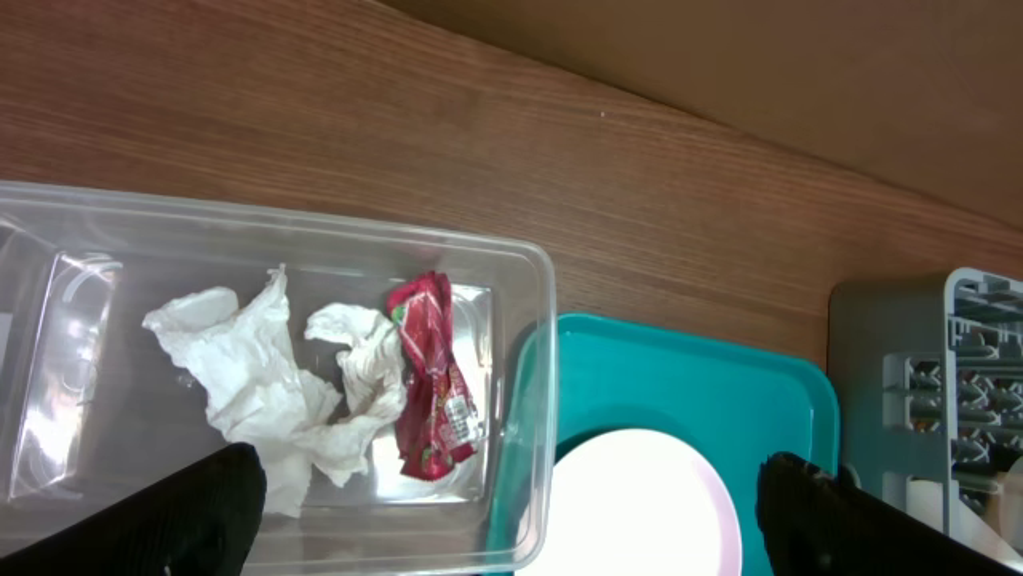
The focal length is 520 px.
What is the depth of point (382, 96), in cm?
41.3
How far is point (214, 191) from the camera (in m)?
0.367
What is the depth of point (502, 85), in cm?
44.3
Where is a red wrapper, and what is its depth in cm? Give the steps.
Pixel: (435, 429)
Edge pixels: (425, 274), (440, 477)
Size in pixels = √((440 − 425)² + (477 − 274)²) = 204 px
Actual size ≈ 13.3 cm
Depth = focal length × actual size / size in pixels = 520 × 13.3 / 204 = 33.9 cm
